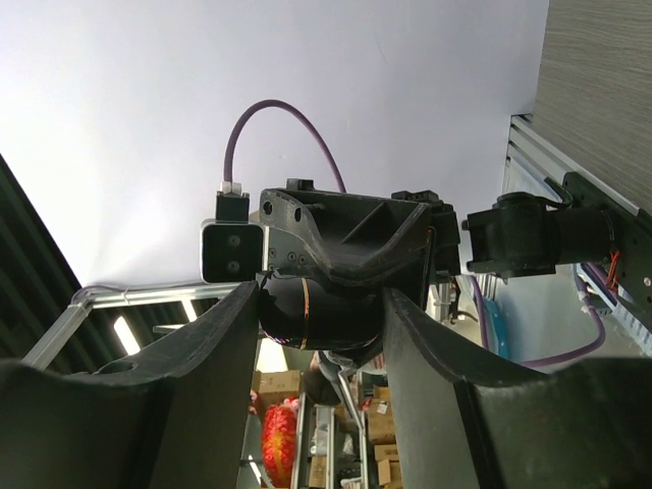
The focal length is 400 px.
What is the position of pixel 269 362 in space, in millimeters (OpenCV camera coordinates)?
(-610, 1238, 4177)

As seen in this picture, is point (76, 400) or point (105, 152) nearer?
point (76, 400)

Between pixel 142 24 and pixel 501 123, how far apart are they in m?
0.598

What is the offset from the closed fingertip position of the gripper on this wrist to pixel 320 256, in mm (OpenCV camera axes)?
(0, -13, 5)

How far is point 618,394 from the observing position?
0.033 metres

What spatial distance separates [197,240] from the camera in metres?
0.807

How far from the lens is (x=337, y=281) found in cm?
14.0

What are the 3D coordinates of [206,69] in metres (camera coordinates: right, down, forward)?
(-0.193, -0.278, 0.632)

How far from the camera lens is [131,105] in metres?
0.661

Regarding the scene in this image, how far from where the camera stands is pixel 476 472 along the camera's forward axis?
63 millimetres

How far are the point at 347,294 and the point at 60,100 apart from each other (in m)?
0.734

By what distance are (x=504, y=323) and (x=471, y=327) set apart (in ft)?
0.246

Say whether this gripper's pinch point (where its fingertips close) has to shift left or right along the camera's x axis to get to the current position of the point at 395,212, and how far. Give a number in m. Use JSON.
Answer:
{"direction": "right", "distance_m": 0.038}

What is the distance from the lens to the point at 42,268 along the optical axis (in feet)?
7.041

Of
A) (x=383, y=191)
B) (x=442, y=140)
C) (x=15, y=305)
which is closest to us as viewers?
(x=442, y=140)

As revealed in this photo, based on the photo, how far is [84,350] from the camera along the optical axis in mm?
2369

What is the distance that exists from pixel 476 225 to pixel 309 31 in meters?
0.397

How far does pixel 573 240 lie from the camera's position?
41.2 cm

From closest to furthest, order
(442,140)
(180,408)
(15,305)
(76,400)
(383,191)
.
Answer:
(76,400) → (180,408) → (442,140) → (383,191) → (15,305)

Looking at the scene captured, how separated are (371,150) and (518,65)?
0.265 m

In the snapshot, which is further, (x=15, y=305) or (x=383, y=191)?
(x=15, y=305)

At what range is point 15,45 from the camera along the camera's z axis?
616mm

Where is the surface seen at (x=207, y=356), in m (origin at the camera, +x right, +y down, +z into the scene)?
(-0.024, 0.023, 0.081)

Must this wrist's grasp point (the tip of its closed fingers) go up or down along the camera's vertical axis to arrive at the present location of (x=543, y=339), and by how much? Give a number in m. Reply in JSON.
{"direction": "down", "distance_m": 0.137}

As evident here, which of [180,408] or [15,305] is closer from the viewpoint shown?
[180,408]

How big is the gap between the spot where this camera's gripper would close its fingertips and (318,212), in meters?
0.073

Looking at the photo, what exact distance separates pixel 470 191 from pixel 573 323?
0.986ft
